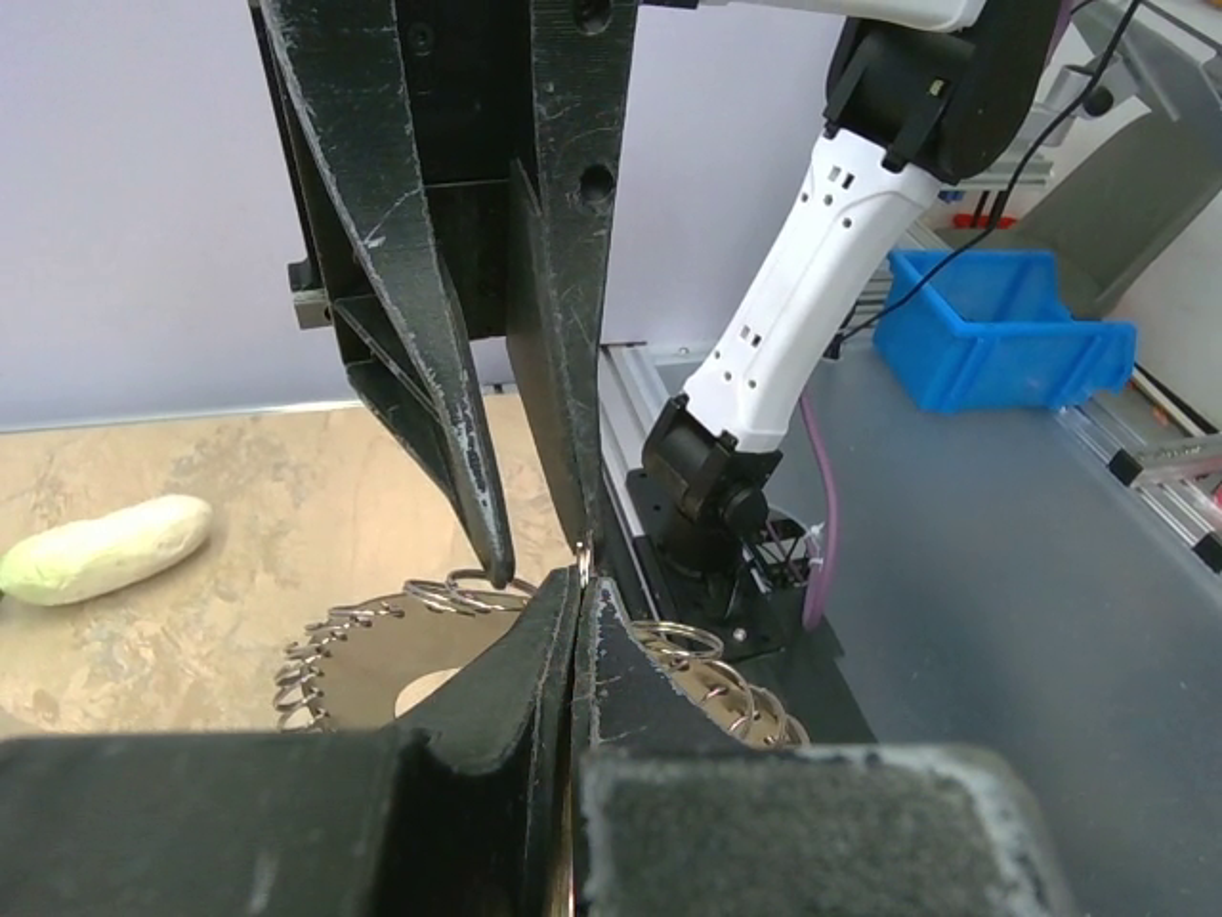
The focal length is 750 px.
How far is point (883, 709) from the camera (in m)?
0.525
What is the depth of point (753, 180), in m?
0.719
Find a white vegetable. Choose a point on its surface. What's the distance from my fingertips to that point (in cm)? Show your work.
Where the fingertips would meet: at (581, 587), depth ~ 14.8 cm
White vegetable: at (79, 562), depth ~ 49.4 cm
Ahead = object depth - fingertip depth = 49.4 - 14.8 = 34.6 cm
Right of the fingertips ~ -35.7 cm
Down from the fingertips ~ 4.1 cm
Straight-line distance = sqrt(ahead**2 + right**2 + down**2) = sqrt(34.6**2 + (-35.7)**2 + 4.1**2) = 49.9 cm
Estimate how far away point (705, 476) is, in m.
0.495
